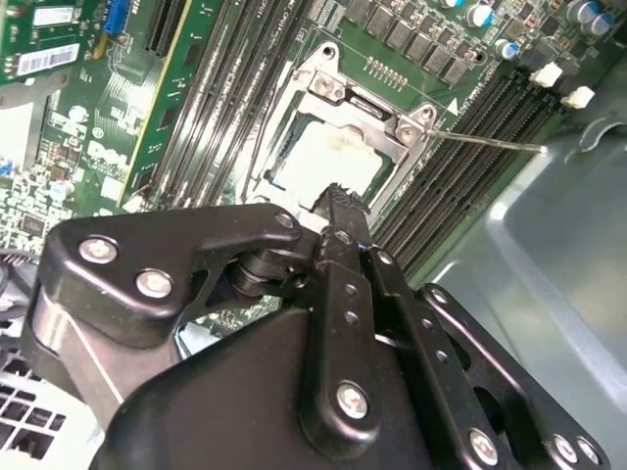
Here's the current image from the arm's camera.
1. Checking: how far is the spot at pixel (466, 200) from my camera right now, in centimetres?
The camera sees the spot at pixel (466, 200) at a depth of 21.3 cm.
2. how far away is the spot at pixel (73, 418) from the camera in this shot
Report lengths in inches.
The spot at pixel (73, 418) appears at a camera distance of 9.4 in.
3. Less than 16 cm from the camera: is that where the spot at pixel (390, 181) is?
no
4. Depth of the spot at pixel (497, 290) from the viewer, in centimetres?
Along the camera's viewing axis, the spot at pixel (497, 290) is 19.0 cm out.
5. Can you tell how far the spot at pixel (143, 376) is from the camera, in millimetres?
In this image, the depth of the spot at pixel (143, 376) is roughly 64 mm.
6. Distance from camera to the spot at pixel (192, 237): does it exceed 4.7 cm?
yes
